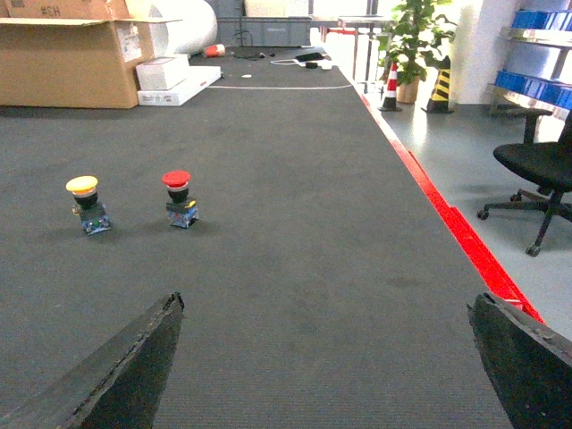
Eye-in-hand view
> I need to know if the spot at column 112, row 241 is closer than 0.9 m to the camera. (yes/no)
Yes.
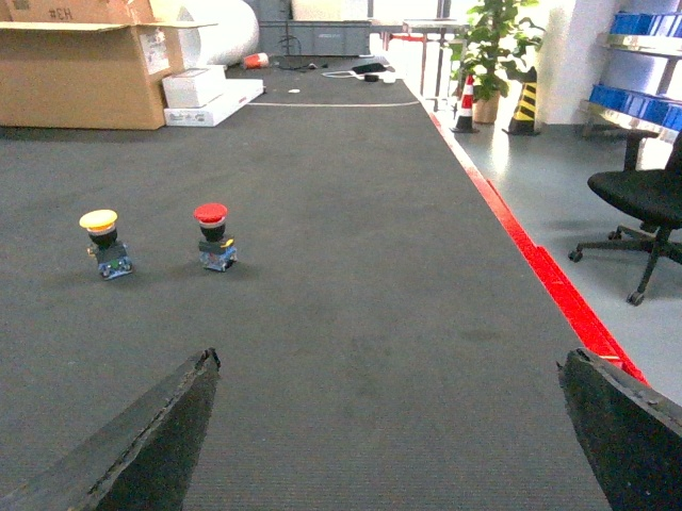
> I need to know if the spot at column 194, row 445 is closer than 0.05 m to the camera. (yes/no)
No.
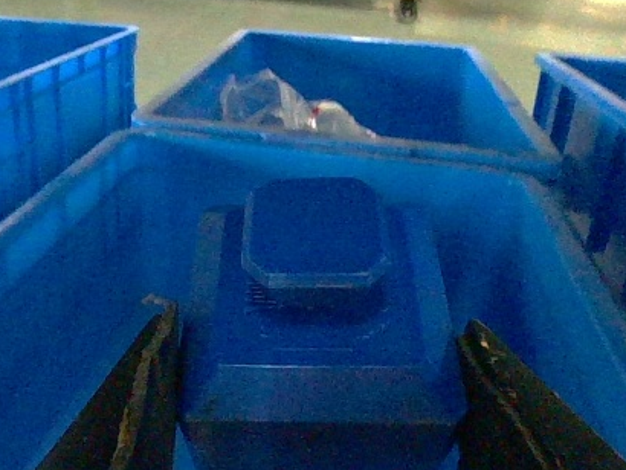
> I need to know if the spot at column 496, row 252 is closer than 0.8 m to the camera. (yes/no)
Yes.
